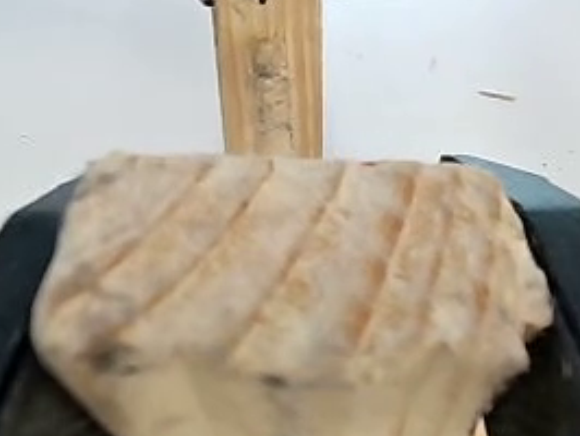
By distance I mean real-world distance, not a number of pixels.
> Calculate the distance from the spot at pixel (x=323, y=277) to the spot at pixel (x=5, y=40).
Approximately 0.449 m
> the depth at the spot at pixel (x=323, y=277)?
Approximately 0.064 m
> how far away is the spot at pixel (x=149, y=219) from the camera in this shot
Approximately 0.068 m
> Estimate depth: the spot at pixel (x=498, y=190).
Approximately 0.071 m
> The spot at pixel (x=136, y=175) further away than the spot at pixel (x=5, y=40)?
No
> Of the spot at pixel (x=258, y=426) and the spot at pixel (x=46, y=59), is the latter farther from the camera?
Yes
